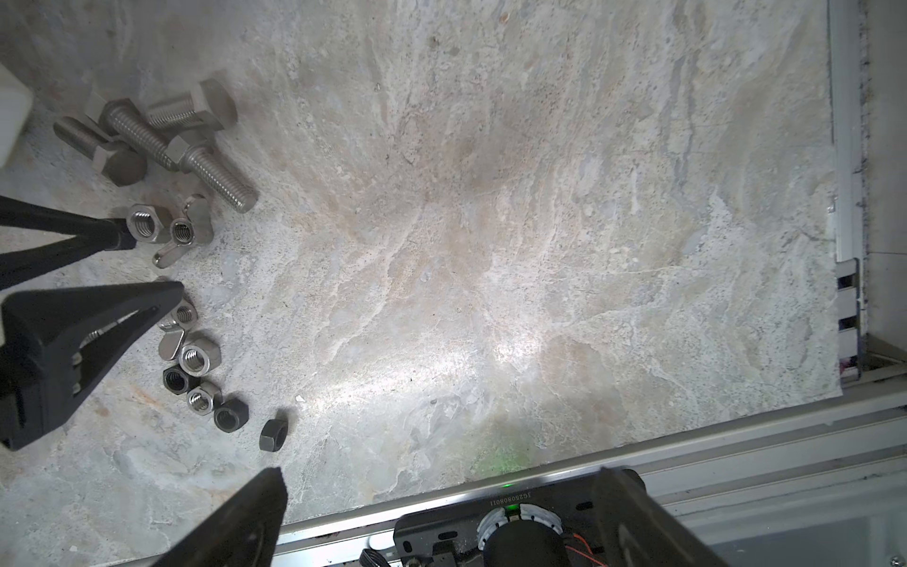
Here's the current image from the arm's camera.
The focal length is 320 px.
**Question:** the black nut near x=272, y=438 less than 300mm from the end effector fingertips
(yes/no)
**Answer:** yes

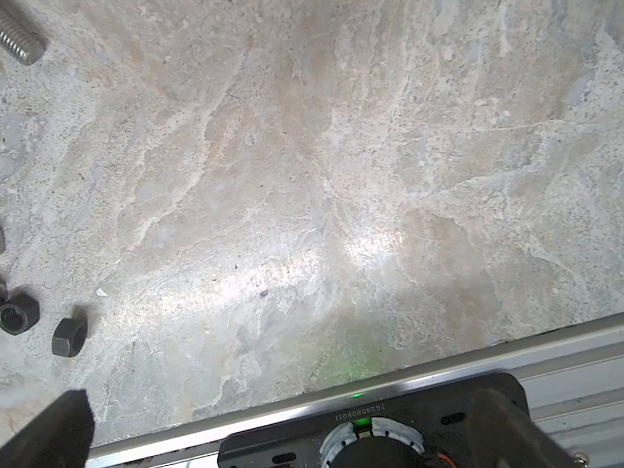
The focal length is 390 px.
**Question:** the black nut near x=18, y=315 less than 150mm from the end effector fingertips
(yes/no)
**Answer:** no

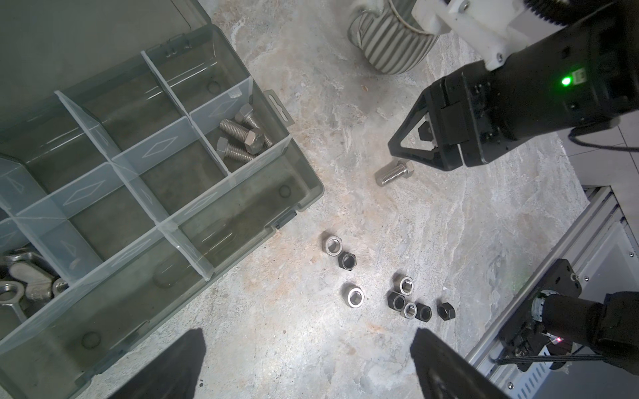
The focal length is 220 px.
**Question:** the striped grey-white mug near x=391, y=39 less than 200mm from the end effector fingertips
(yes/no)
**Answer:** no

